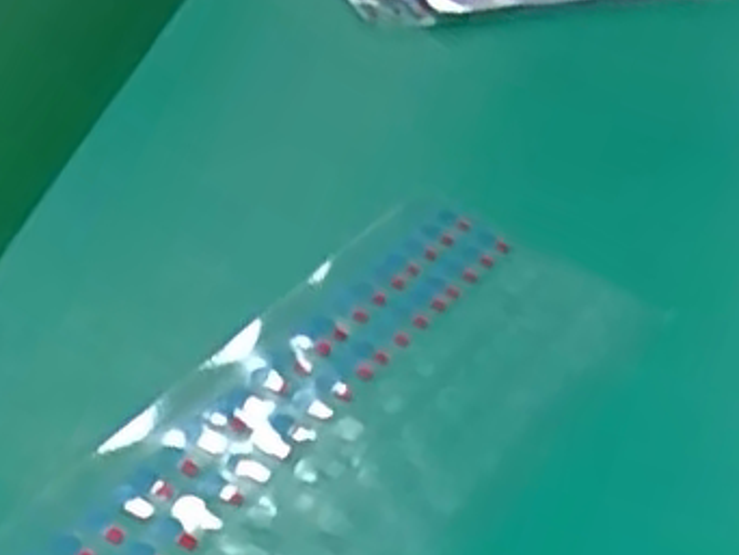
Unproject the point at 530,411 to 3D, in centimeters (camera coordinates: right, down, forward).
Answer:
(3.1, 2.6, 25.0)

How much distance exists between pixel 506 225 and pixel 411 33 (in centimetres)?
7.9

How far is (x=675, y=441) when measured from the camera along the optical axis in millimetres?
246

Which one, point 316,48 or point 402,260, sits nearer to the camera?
point 402,260

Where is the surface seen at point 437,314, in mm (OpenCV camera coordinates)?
(14, 8, 266)

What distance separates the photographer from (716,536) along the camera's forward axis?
0.752 feet

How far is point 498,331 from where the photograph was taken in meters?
0.265

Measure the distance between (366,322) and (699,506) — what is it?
0.074 m

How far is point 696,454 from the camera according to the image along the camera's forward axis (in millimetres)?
243

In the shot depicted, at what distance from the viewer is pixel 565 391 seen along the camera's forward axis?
254 mm

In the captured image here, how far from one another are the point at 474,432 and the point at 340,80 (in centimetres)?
11.4

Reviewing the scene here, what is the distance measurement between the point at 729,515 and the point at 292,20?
0.172 m

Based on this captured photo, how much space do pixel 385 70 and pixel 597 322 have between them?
0.096 meters

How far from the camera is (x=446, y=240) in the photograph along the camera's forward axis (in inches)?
11.09

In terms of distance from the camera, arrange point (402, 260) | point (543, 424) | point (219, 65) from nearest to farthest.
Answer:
point (543, 424) < point (402, 260) < point (219, 65)

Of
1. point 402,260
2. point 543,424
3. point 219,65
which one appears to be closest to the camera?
point 543,424

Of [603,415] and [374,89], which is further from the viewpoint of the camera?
[374,89]

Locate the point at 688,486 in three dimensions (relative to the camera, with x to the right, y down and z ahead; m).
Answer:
(0.059, 0.039, 0.237)

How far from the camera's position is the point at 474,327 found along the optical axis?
10.38 inches

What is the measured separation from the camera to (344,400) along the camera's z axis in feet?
0.797

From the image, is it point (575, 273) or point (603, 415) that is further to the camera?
point (575, 273)

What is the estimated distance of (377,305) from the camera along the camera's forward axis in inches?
10.33

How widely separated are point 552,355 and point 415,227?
0.144 feet
